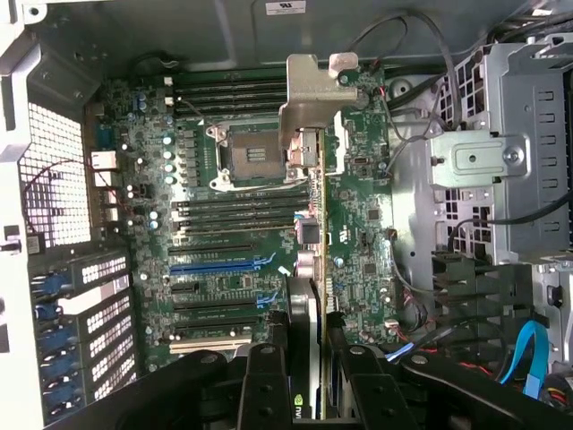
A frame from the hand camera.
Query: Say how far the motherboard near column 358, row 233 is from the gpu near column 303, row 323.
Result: 25.7 cm
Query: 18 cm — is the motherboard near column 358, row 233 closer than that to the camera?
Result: No
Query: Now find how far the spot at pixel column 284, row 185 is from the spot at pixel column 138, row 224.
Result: 16.0 cm
